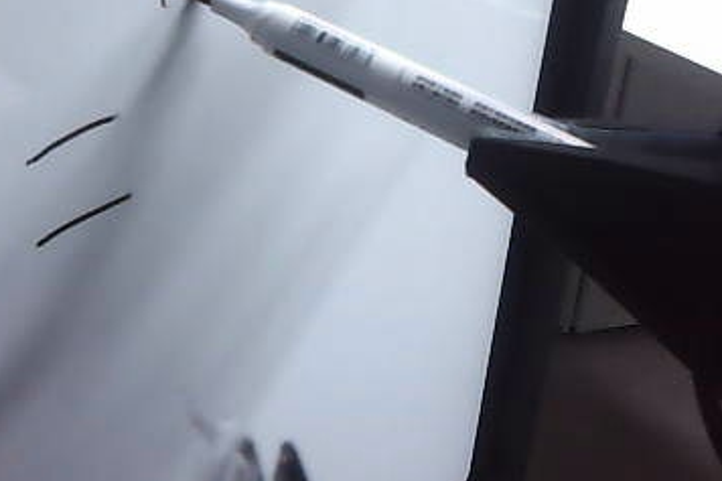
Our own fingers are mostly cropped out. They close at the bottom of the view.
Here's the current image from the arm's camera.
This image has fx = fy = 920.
The distance separating the pen from the fingertips is 156 millimeters.
